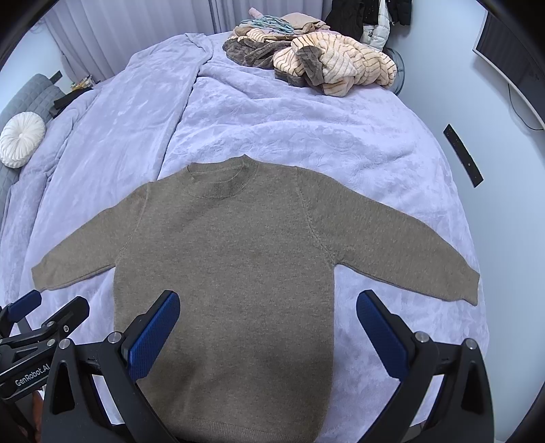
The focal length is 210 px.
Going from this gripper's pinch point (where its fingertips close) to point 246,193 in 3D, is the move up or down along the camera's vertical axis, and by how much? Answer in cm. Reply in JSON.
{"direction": "up", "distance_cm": 11.2}

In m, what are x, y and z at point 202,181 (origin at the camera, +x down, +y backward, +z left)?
(-0.108, -0.414, 0.139)

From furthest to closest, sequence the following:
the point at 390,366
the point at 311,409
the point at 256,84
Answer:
the point at 256,84 → the point at 311,409 → the point at 390,366

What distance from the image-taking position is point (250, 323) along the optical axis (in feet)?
0.962

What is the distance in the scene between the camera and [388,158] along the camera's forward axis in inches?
15.63

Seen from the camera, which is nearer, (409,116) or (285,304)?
(285,304)

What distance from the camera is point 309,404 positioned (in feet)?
0.763

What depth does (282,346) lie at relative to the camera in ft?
0.916

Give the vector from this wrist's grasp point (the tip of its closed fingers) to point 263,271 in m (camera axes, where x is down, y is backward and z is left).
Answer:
(0.024, -0.199, 0.009)

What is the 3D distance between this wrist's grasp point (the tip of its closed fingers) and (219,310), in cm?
20.3

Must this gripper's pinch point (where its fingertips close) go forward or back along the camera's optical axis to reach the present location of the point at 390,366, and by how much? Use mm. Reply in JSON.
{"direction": "back", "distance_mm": 62}

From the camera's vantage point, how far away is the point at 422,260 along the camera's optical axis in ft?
0.991

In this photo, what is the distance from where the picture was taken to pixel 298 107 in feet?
1.550

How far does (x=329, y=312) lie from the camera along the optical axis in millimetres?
296

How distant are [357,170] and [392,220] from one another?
0.128 m

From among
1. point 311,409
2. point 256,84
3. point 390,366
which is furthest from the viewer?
point 256,84

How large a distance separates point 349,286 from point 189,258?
0.267 metres

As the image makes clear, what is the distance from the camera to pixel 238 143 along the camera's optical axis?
0.444 m

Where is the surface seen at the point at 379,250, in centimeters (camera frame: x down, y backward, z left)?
(2.9, -31.9, -18.6)

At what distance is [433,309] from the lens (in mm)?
274

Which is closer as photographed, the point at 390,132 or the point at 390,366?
the point at 390,366

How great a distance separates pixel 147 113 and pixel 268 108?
0.407 m

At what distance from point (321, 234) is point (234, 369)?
0.257m

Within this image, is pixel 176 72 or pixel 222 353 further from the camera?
pixel 176 72

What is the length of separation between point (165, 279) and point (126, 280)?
0.283 feet

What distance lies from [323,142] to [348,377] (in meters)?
0.455

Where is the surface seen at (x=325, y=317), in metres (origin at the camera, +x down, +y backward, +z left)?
(0.127, -0.292, -0.086)
